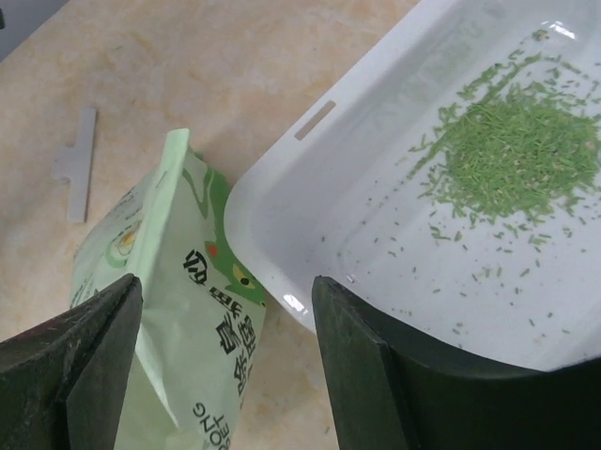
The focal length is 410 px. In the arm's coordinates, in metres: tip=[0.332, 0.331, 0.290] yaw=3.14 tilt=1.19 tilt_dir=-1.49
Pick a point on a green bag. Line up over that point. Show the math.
Green bag: pixel (159, 239)
Spot straight below the gripper: (288, 330)
Error right in the image ≈ -0.051 m
Error up in the image ≈ 0.035 m
Image right, in the arm's axes = (cos(yaw), sin(yaw)) = (cos(3.14), sin(3.14)) = (-1.000, 0.002)
Image up, in the arm's axes = (-sin(yaw), cos(yaw)) = (-0.002, -1.000)
Move = error right × image right + error up × image up = -0.051 × (-1.000, 0.002) + 0.035 × (-0.002, -1.000) = (0.051, -0.035) m
New position = tip + move = (0.332, 0.331) + (0.051, -0.035) = (0.383, 0.296) m
Length of the move = √(0.051² + (-0.035)²) = 0.062 m
Lined up before moving (within 0.02 m)? 0.062 ≥ 0.02, so no
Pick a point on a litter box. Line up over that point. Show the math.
Litter box: pixel (332, 216)
Spot straight below the gripper: (288, 330)
Error right in the image ≈ 0.051 m
Error up in the image ≈ 0.111 m
Image right, in the arm's axes = (cos(yaw), sin(yaw)) = (cos(3.14), sin(3.14)) = (-1.000, 0.002)
Image up, in the arm's axes = (-sin(yaw), cos(yaw)) = (-0.002, -1.000)
Move = error right × image right + error up × image up = 0.051 × (-1.000, 0.002) + 0.111 × (-0.002, -1.000) = (-0.051, -0.111) m
New position = tip + move = (0.332, 0.331) + (-0.051, -0.111) = (0.281, 0.220) m
Length of the move = √((-0.051)² + (-0.111)²) = 0.122 m
Lined up before moving (within 0.02 m)? 0.122 ≥ 0.02, so no
